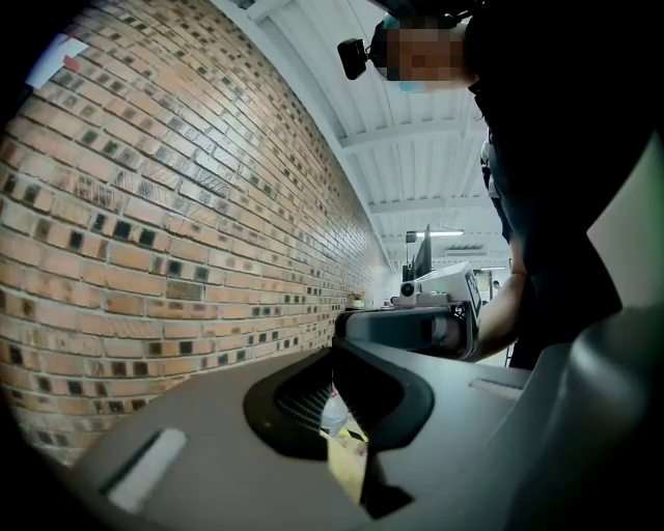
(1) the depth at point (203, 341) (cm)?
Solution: 41.0
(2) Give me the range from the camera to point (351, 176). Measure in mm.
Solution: 1861
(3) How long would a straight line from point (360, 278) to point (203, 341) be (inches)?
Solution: 82.0
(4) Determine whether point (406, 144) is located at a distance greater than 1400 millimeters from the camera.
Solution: Yep.
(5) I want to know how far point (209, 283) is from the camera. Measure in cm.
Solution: 45.2
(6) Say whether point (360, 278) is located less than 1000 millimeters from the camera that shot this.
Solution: Nope.
